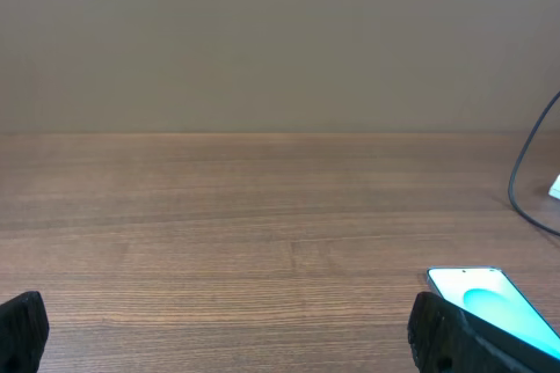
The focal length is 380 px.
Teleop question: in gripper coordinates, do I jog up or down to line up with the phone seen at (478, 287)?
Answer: down
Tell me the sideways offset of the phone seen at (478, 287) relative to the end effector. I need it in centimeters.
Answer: 21.4 centimeters right
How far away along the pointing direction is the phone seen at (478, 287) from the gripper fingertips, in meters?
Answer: approx. 0.180 meters
